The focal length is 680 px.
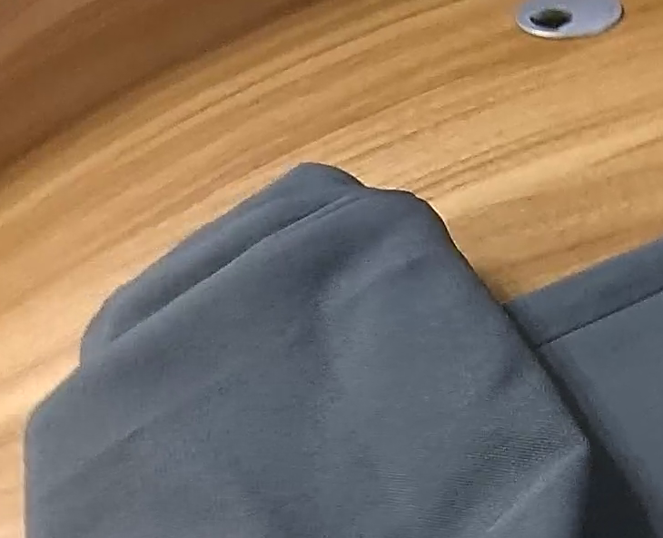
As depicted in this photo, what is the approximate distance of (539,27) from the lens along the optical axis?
329 millimetres

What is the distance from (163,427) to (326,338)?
0.05 m

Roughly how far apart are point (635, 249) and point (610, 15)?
0.18 meters

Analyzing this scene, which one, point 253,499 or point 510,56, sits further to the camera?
point 510,56

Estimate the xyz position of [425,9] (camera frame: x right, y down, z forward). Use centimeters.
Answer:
(4.9, -15.7, 38.2)

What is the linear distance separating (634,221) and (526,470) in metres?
0.13

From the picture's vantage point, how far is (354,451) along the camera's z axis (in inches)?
6.07

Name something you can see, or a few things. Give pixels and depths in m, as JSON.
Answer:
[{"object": "grey garment", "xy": [313, 424], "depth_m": 0.164}]

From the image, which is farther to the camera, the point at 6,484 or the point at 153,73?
the point at 153,73

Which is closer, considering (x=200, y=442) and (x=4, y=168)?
(x=200, y=442)

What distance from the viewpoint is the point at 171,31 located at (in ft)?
1.46

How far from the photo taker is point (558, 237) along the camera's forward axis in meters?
0.23

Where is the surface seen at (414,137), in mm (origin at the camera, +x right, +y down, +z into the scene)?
(35, -60, 299)

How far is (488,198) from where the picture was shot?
10.13 inches

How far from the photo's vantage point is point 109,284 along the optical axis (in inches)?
12.27

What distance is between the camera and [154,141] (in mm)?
386

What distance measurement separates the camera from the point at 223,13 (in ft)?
1.46

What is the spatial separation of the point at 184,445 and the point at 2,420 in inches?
6.44
